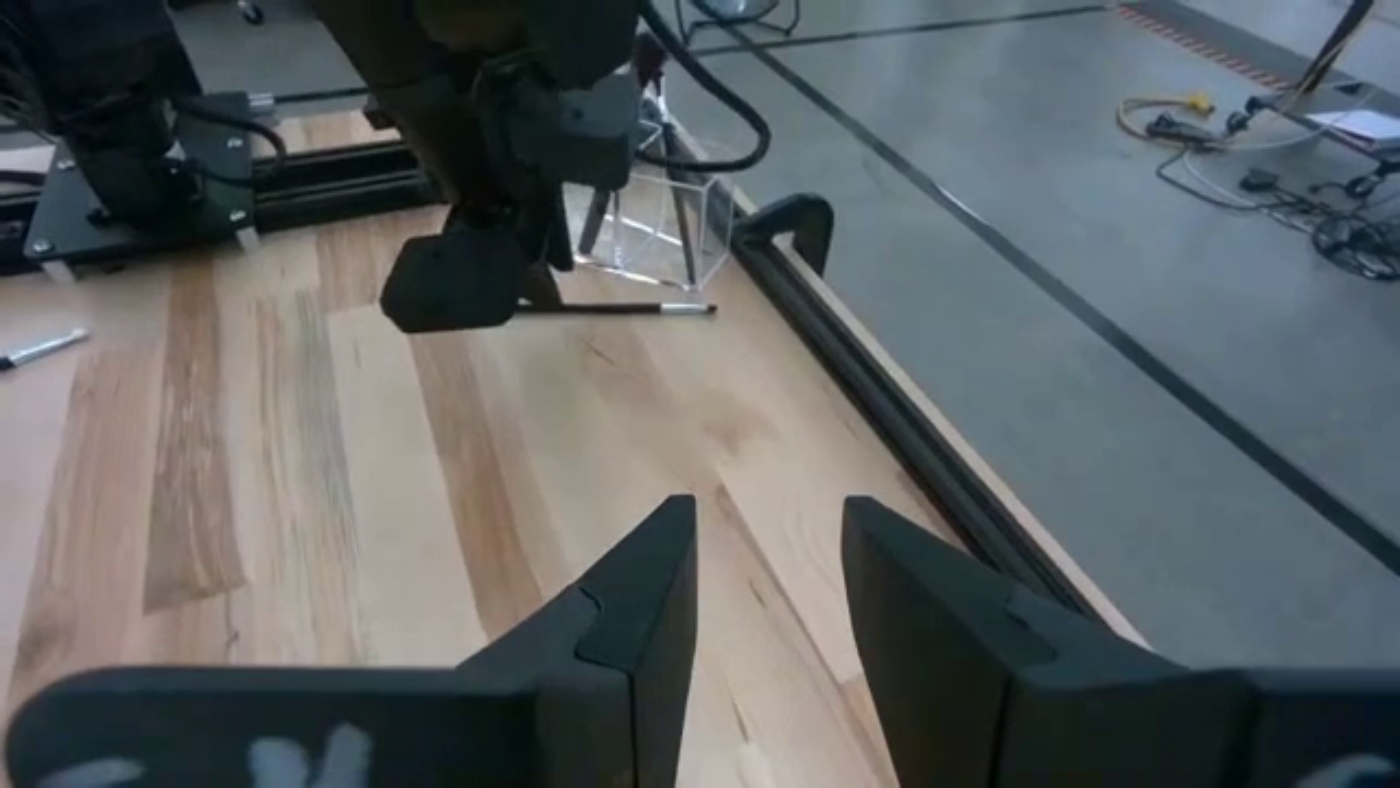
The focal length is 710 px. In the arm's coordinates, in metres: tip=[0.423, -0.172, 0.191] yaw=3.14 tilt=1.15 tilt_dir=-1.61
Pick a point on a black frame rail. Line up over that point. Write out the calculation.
Black frame rail: pixel (878, 375)
Spot straight below the gripper: below the image
Gap right in the image ≈ 0.108 m
Gap up in the image ≈ 0.235 m
Image right, in the arm's axes = (cos(yaw), sin(yaw)) = (cos(3.14), sin(3.14)) = (-1.000, 0.002)
Image up, in the arm's axes = (-sin(yaw), cos(yaw)) = (-0.002, -1.000)
Move = gap right × image right + gap up × image up = 0.108 × (-1.000, 0.002) + 0.235 × (-0.002, -1.000) = (-0.108, -0.235) m
Target = tip + move = (0.423, -0.172) + (-0.108, -0.235) = (0.315, -0.407) m
Length of the move = √((-0.108)² + (-0.235)²) = 0.259 m
Lined up before moving (within 0.02 m)? 0.259 ≥ 0.02, so no
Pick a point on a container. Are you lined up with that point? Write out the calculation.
Container: pixel (652, 219)
Spot straight below the gripper: below the image
Gap right in the image ≈ -0.029 m
Gap up in the image ≈ 0.346 m
Image right, in the arm's axes = (cos(yaw), sin(yaw)) = (cos(3.14), sin(3.14)) = (-1.000, 0.002)
Image up, in the arm's axes = (-sin(yaw), cos(yaw)) = (-0.002, -1.000)
Move = gap right × image right + gap up × image up = -0.029 × (-1.000, 0.002) + 0.346 × (-0.002, -1.000) = (0.028, -0.346) m
Target = tip + move = (0.423, -0.172) + (0.028, -0.346) = (0.451, -0.518) m
Length of the move = √(0.028² + (-0.346)²) = 0.347 m
Lined up (within 0.02 m)? 0.347 ≥ 0.02, so no
